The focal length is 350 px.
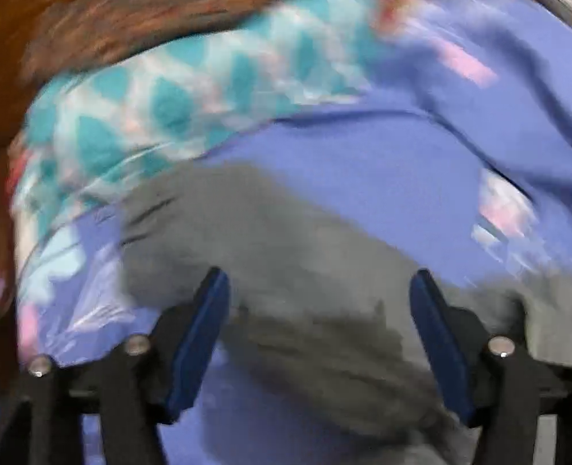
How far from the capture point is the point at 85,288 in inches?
12.89

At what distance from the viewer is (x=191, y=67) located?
0.362m

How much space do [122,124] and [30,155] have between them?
0.164 meters

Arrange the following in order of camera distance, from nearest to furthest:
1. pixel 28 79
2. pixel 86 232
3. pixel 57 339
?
1. pixel 57 339
2. pixel 86 232
3. pixel 28 79

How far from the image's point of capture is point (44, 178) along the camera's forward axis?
351mm

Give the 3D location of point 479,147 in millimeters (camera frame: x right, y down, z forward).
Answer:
(234, -98, 374)

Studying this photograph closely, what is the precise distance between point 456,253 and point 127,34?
48.9 cm

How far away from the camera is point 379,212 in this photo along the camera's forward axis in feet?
1.167

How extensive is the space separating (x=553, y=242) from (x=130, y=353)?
383 millimetres

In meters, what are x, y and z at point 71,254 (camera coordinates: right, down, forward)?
(-0.244, 0.031, 0.350)

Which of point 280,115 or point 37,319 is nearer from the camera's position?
point 37,319

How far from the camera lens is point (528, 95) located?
34.8 centimetres

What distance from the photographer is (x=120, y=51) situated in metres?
0.386

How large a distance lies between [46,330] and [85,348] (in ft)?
0.177

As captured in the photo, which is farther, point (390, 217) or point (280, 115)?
point (280, 115)

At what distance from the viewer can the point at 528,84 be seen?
0.347 metres

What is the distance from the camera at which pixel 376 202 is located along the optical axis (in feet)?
1.192

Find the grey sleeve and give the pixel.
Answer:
[289, 264]
